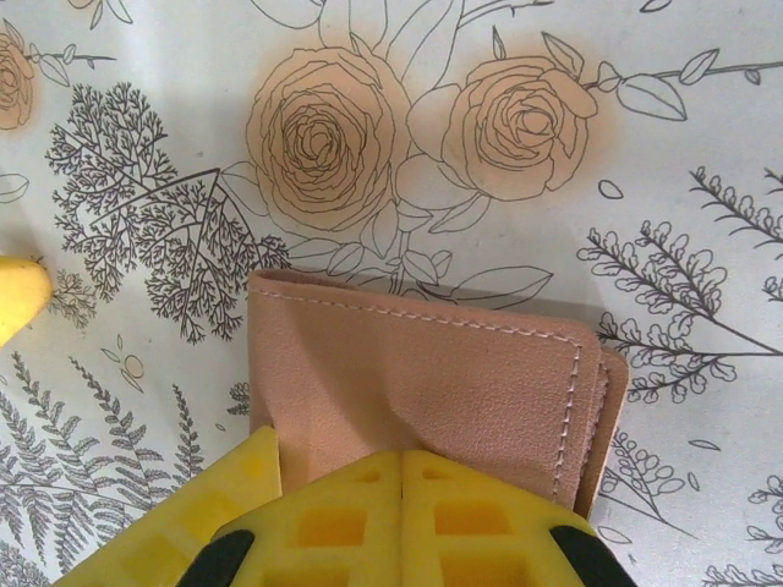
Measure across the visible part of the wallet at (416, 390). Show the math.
Real size ≈ 8.0 cm
Opposite edges: (249, 376), (620, 408)
Apparent size = √((620 − 249)² + (408 − 376)²) = 372 px
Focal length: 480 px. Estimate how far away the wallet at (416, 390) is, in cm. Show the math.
Distance = focal length × real size / apparent size = 480 × 8.0 / 372 = 10.3 cm
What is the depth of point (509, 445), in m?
0.093
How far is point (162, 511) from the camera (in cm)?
8.5
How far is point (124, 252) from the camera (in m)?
0.133
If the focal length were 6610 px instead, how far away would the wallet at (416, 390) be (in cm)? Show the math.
Distance = focal length × real size / apparent size = 6610 × 8.0 / 372 = 142.2 cm
